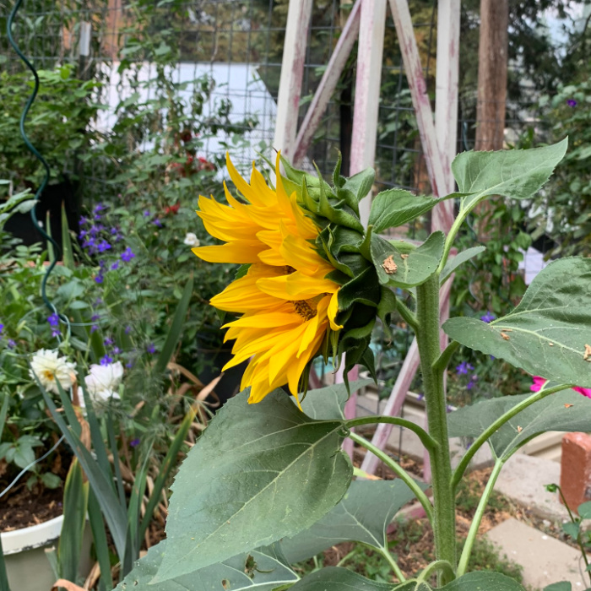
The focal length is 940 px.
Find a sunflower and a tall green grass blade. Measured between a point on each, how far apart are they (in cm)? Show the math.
Sunflower: pixel (270, 281), depth ≈ 71.1 cm
Tall green grass blade: pixel (95, 479), depth ≈ 127.4 cm
Gap in the image plane ≈ 36.1 cm
Depth gap = 127.4 - 71.1 = 56.3 cm
Distance = sqrt(gap in the image plane^2 + depth gap^2) = sqrt(36.1^2 + 56.3^2) = 66.9 cm
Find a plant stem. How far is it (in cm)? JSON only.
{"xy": [436, 425], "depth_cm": 80.5}
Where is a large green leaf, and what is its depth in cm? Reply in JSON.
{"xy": [252, 481], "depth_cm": 70.5}
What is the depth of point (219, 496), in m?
0.694
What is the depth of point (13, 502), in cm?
163.1
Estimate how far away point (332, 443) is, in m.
0.748
